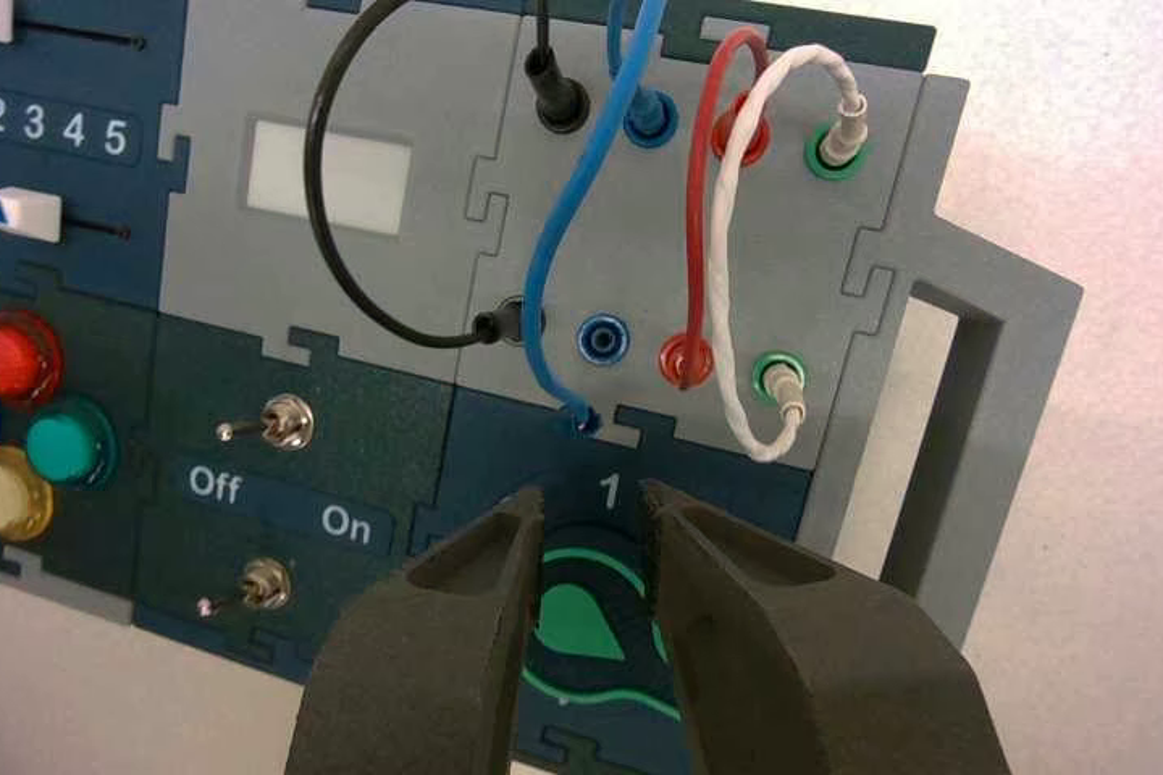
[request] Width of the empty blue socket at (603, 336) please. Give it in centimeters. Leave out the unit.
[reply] 1.4
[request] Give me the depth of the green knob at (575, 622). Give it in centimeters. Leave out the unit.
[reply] 17.4
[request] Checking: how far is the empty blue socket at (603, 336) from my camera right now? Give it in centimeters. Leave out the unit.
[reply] 18.2
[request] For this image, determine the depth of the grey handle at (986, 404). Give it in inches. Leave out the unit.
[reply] 6.5
